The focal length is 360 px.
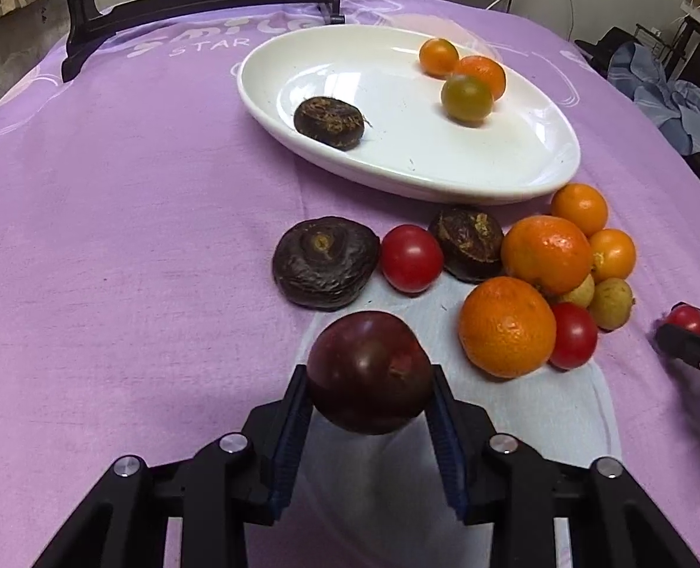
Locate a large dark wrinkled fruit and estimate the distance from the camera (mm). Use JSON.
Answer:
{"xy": [324, 262], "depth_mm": 150}

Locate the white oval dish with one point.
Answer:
(543, 177)

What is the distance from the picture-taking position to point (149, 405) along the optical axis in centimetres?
12.7

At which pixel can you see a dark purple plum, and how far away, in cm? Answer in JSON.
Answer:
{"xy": [370, 370], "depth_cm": 9.4}

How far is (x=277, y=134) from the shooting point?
172mm

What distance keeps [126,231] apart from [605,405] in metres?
0.270

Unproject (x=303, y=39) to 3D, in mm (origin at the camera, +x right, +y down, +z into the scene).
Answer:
(-44, -216, 265)

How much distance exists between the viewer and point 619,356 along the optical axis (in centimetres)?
15.9

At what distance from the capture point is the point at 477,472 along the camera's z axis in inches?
2.73

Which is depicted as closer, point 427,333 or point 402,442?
point 402,442

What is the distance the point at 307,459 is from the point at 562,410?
117 millimetres

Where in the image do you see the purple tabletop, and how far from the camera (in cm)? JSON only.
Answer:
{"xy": [108, 206], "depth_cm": 17.9}

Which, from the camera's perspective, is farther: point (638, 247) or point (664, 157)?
point (664, 157)

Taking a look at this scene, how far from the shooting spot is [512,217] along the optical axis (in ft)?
0.672

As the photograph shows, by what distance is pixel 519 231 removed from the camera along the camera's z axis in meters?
0.145

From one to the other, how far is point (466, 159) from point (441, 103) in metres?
0.059

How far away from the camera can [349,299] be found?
153 millimetres

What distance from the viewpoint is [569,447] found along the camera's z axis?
0.430 ft

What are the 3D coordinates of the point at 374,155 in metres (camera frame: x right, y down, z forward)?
(0.014, -0.078, 0.210)

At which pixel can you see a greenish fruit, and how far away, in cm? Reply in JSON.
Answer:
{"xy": [467, 98], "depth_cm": 22.8}

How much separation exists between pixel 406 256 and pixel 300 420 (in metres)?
0.086

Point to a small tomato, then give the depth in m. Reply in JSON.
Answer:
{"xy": [411, 257], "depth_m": 0.155}

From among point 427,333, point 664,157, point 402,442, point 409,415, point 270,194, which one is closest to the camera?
point 409,415
